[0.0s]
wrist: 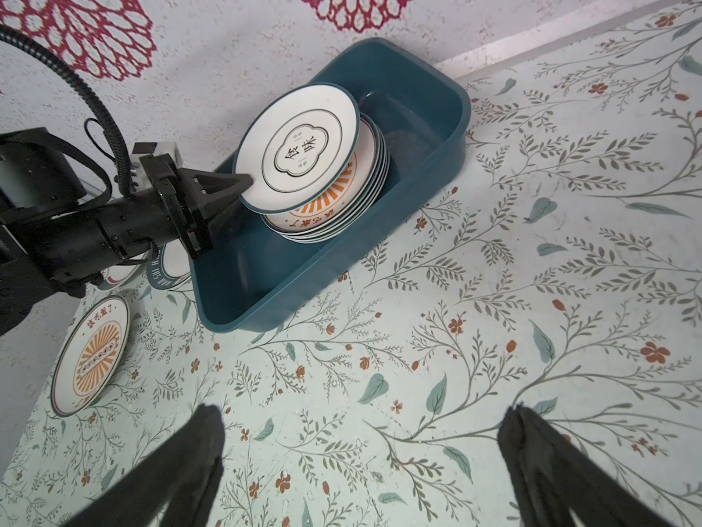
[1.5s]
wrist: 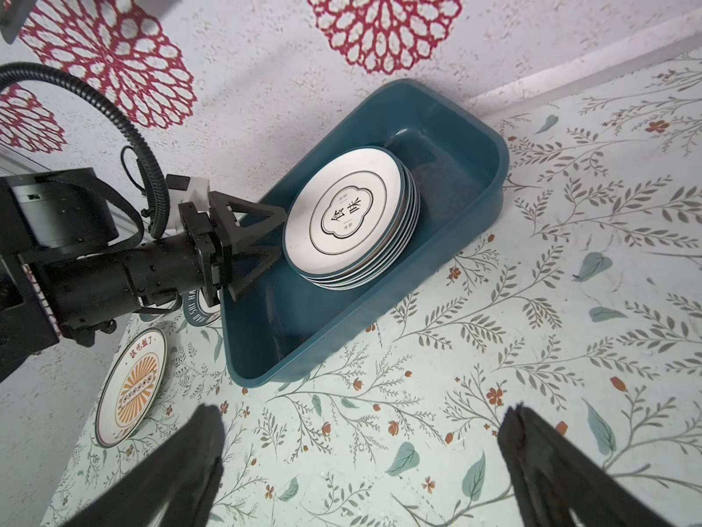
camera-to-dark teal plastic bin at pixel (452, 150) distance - 13.7 inches
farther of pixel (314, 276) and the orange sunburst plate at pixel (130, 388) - the orange sunburst plate at pixel (130, 388)
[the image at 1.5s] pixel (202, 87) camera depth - 17.0 inches
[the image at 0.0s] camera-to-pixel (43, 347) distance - 25.2 inches
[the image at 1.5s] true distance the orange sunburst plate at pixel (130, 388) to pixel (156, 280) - 15.3 inches
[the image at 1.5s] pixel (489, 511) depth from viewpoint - 8.5 inches
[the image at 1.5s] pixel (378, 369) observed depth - 12.2 inches
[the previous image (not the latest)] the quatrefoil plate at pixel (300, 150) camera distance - 14.7 inches
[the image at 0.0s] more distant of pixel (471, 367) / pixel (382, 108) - pixel (382, 108)
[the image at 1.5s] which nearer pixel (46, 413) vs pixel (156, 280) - pixel (156, 280)
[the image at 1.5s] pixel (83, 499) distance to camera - 19.6 inches
